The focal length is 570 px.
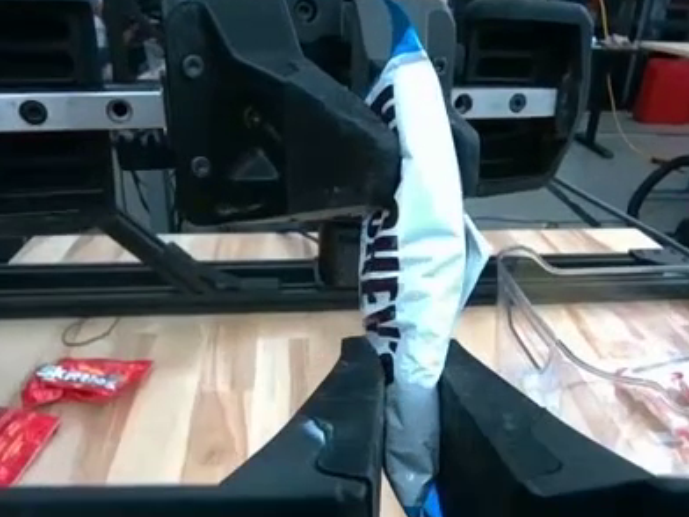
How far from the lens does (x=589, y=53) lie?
0.606 ft

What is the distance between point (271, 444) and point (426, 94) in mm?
61

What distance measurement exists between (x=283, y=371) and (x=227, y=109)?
341mm

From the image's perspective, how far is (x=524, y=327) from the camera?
1.215 ft

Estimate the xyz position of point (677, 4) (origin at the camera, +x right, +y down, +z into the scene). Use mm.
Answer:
(2532, -1928, 4294)

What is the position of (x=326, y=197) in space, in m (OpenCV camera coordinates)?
(-0.004, -0.012, 0.113)

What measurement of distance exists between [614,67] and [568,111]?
4838 millimetres

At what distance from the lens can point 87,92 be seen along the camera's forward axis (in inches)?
5.76

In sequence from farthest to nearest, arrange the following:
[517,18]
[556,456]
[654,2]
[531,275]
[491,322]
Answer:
1. [654,2]
2. [531,275]
3. [491,322]
4. [517,18]
5. [556,456]

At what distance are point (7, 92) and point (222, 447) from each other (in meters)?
0.293

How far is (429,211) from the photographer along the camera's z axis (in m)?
0.090

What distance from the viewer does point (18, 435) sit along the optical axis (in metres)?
0.378

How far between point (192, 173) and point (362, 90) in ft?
0.156

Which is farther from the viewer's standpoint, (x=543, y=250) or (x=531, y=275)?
(x=543, y=250)

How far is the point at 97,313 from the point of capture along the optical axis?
52.4cm

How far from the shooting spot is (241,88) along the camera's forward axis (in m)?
0.137

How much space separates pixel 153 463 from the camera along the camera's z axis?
36.7 cm

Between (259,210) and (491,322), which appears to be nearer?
(259,210)

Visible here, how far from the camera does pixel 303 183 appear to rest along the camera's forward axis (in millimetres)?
119

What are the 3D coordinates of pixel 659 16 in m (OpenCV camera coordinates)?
(2.421, -1.852, 4.340)

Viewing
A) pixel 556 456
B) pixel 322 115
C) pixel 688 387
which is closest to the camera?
pixel 556 456

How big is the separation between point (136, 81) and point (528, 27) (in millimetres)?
119
